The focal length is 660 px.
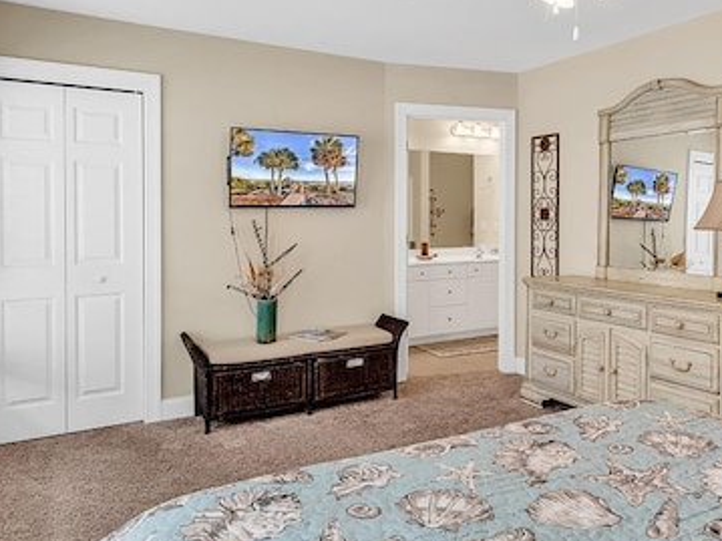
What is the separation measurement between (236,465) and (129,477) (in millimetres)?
493

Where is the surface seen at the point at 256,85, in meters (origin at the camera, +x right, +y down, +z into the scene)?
(-0.67, -1.23, 4.49)

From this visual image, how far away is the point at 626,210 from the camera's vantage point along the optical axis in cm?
417

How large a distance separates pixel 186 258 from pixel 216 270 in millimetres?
199

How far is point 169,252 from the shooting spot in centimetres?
434

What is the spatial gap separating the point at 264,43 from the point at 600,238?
8.60 feet

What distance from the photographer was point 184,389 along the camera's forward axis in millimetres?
4415

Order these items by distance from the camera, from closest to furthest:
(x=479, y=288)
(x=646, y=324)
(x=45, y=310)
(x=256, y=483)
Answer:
(x=256, y=483)
(x=646, y=324)
(x=45, y=310)
(x=479, y=288)

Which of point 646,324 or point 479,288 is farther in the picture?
point 479,288

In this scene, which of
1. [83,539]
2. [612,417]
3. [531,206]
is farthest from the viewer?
[531,206]

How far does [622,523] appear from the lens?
1245mm

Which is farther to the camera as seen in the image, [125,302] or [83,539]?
[125,302]

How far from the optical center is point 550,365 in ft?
13.8

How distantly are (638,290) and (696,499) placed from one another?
2595 mm

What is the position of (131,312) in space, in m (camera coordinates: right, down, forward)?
(-1.36, 0.25, 4.28)

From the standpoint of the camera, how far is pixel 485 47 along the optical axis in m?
4.40

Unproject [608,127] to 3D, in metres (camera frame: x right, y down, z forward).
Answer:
(1.69, -0.98, 4.27)

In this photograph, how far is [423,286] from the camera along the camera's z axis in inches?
258

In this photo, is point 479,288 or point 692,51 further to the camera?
point 479,288

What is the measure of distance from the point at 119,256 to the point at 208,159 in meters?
0.80

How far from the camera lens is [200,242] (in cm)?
441

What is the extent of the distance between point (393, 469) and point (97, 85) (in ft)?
11.0

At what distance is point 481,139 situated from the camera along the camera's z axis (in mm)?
7286
